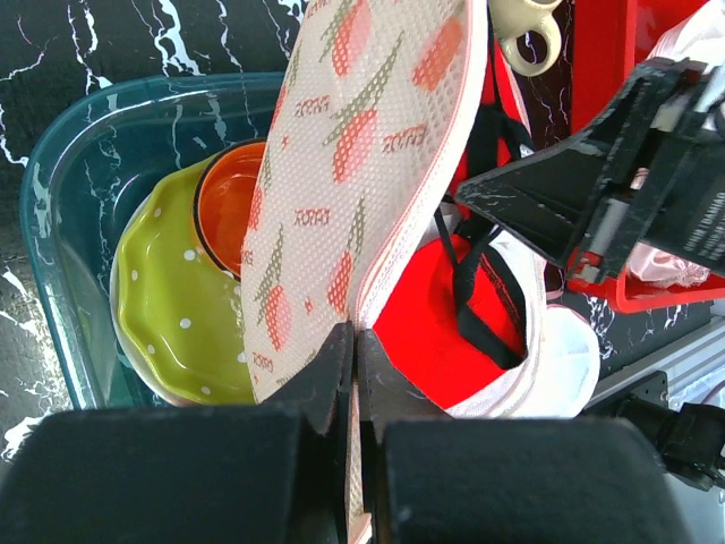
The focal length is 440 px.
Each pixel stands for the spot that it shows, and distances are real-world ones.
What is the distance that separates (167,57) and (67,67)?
6.3cm

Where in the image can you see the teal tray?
[57, 227]

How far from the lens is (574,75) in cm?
49.2

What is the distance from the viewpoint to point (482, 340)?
0.305 meters

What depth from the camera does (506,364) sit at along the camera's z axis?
32.0 centimetres

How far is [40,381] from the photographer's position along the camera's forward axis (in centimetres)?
29.7

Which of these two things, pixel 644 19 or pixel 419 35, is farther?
pixel 644 19

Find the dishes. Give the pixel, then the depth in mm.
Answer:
(169,306), 309 mm

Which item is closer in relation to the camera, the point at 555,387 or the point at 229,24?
the point at 229,24

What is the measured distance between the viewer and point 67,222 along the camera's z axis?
295 mm

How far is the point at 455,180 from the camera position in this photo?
0.274 metres

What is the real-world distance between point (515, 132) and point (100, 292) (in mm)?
295

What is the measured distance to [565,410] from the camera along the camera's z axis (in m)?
0.523

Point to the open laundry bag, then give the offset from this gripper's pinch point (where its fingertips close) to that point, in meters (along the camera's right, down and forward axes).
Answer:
(340,170), offset (-0.005, -0.052, -0.013)

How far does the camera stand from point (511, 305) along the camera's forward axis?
311mm

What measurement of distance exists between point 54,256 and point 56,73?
0.143m

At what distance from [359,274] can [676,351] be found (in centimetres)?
70.5

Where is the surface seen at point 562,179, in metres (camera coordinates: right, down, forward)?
(0.102, -0.050, 0.227)

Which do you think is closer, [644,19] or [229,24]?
[229,24]

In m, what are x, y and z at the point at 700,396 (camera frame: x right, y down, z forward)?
(0.537, 0.191, 0.697)
